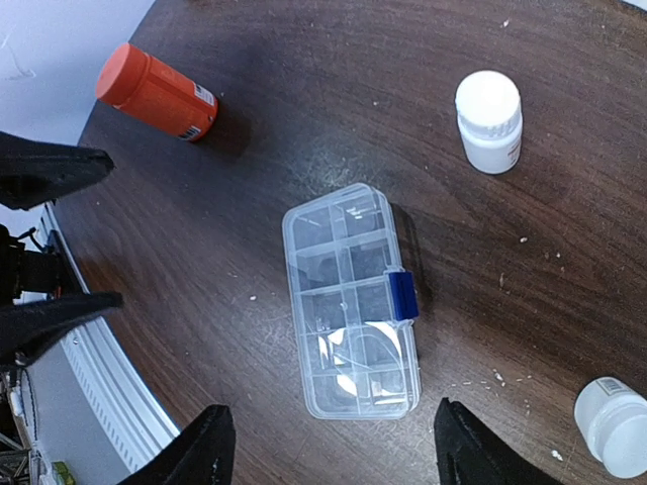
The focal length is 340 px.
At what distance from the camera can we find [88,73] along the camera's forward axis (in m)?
0.480

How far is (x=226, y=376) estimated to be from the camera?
0.795 ft

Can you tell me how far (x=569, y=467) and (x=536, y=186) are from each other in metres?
0.162

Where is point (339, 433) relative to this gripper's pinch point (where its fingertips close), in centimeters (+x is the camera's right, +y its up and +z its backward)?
(0.5, -6.9, -10.3)

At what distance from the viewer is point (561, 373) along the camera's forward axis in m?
0.143

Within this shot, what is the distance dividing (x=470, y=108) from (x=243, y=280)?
19.0 centimetres

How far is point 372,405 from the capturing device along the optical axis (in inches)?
6.85

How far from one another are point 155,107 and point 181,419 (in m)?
0.271

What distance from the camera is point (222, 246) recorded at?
0.862 ft

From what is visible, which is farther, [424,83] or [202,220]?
[202,220]

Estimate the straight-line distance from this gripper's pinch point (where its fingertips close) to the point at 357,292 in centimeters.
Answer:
9.9

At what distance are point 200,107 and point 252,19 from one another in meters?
0.122

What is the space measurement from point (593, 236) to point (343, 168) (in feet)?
0.526

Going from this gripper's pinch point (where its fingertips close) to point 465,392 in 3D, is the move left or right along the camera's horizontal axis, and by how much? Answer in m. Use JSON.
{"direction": "right", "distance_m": 0.074}

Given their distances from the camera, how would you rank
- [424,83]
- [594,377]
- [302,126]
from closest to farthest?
[594,377] → [424,83] → [302,126]

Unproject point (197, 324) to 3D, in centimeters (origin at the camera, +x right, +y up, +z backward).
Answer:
(-10.8, -7.0, -26.4)

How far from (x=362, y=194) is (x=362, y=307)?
62 millimetres

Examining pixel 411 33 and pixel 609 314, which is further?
pixel 411 33

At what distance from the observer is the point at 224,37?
31.8 cm

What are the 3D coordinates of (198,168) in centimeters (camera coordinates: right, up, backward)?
(-11.8, 6.5, -29.3)

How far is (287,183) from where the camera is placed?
243mm

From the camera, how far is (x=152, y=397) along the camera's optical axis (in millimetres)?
283

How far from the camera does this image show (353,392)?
0.180m

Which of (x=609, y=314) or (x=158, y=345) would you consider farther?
(x=158, y=345)

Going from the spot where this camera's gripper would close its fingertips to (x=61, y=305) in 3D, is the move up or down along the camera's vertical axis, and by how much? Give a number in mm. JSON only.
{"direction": "up", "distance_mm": 32}

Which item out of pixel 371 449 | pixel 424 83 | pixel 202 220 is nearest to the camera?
pixel 371 449

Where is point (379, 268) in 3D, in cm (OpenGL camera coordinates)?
(2.7, -1.5, -17.9)
